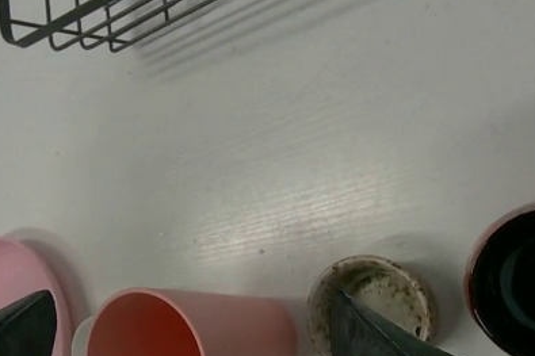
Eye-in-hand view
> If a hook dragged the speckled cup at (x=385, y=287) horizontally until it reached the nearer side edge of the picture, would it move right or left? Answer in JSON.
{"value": "right"}
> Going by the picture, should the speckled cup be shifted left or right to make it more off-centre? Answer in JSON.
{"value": "right"}
